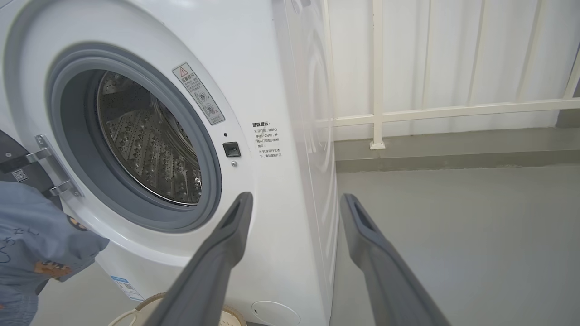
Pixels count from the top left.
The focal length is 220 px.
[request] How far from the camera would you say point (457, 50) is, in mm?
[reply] 818 millimetres.
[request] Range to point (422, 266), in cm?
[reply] 58.2 centimetres.
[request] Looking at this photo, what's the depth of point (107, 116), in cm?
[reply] 45.2 centimetres.
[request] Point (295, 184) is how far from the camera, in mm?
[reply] 286 millimetres.
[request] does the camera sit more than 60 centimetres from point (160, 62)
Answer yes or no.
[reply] No.
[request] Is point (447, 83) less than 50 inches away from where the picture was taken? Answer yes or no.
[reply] Yes.
